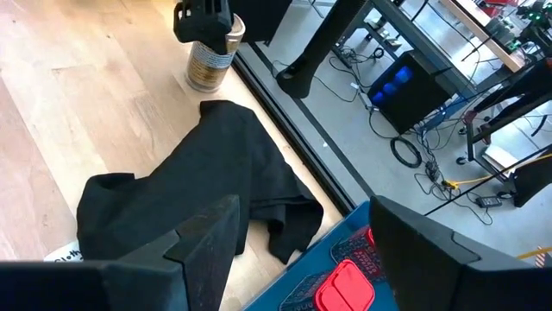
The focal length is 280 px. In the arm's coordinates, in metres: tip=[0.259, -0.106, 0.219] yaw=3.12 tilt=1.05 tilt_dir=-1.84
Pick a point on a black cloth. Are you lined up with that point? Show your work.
Black cloth: at (225, 161)
Spot straight below the gripper: (198, 302)
Error right in the picture ≈ 0.000 m
Error up in the picture ≈ 0.148 m
Picture right, in the arm's axes = (cos(yaw), sin(yaw)) = (cos(3.12), sin(3.12)) = (-1.000, 0.022)
Picture up, in the arm's axes = (-sin(yaw), cos(yaw)) = (-0.022, -1.000)
Move = error right × picture right + error up × picture up = 0.000 × (-1.000, 0.022) + 0.148 × (-0.022, -1.000) = (-0.003, -0.148) m
Target = tip + move = (0.259, -0.106) + (-0.003, -0.148) = (0.256, -0.254) m
Distance to move = √((-0.003)² + (-0.148)²) = 0.148 m
Lined up (within 0.02 m)? 0.148 ≥ 0.02, so no
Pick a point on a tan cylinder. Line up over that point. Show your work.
Tan cylinder: at (210, 64)
Spot straight below the gripper: (198, 302)
Error right in the picture ≈ -0.045 m (measured in the arm's xy plane; from this camera angle, the point appears right of the landing spot)
Error up in the picture ≈ 0.289 m
Picture right, in the arm's axes = (cos(yaw), sin(yaw)) = (cos(3.12), sin(3.12)) = (-1.000, 0.022)
Picture up, in the arm's axes = (-sin(yaw), cos(yaw)) = (-0.022, -1.000)
Move = error right × picture right + error up × picture up = -0.045 × (-1.000, 0.022) + 0.289 × (-0.022, -1.000) = (0.039, -0.290) m
Target = tip + move = (0.259, -0.106) + (0.039, -0.290) = (0.298, -0.396) m
Distance to move = √(0.039² + (-0.290)²) = 0.293 m
Lined up to begin with (within 0.02 m)? 0.293 ≥ 0.02, so no
